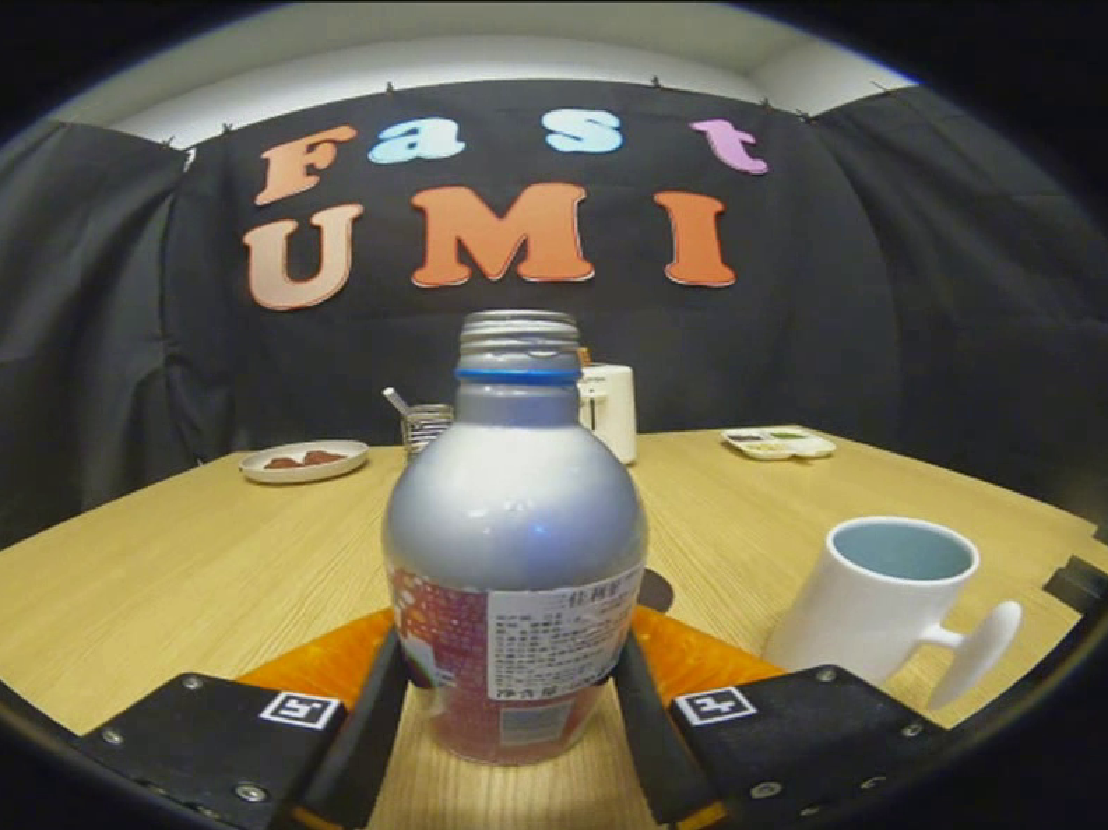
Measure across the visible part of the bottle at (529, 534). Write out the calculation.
Physical size ≈ 5.9 cm
Edge pixels: (386, 559), (643, 515)
Apparent size = √((643 - 386)² + (559 - 515)²) = 261 px
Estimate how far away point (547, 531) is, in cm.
8.7
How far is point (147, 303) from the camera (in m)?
0.765
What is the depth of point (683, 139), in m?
0.651
